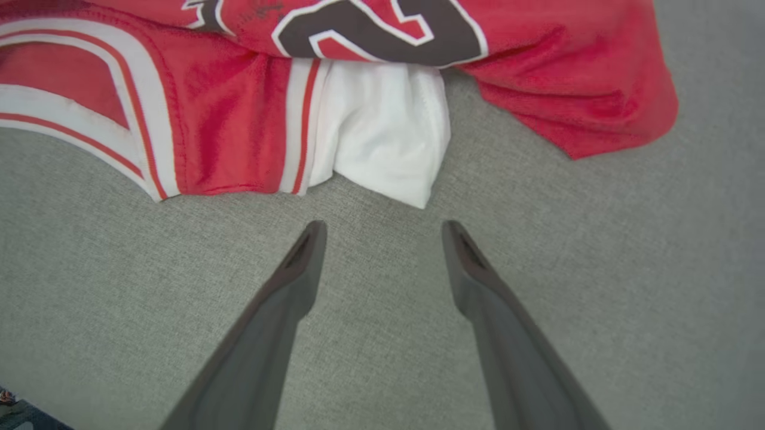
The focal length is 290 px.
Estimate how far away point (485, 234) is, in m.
0.163
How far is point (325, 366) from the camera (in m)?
0.160
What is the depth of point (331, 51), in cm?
12.2
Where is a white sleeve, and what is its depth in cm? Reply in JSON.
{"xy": [383, 133], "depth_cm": 13.7}
